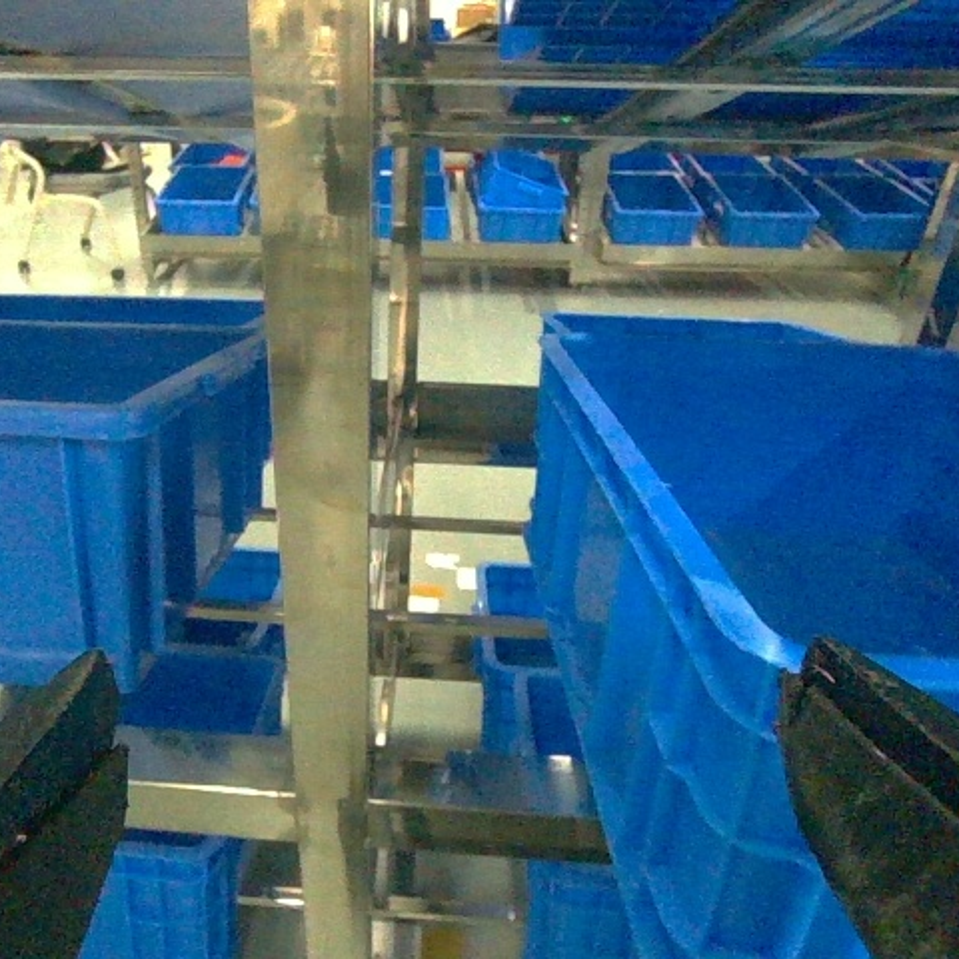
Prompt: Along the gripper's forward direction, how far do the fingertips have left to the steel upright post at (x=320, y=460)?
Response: Projected onto the approach axis, the distance from the fingertips to the steel upright post at (x=320, y=460) comes to 8.0 inches.

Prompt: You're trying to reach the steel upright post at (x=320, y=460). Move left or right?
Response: The lateral correction needed for the steel upright post at (x=320, y=460) is to the left.

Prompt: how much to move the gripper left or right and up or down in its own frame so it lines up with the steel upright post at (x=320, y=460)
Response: The alignment correction needed for the steel upright post at (x=320, y=460) in the gripper's frame is 1.3 inches to the left and 3.0 inches down.

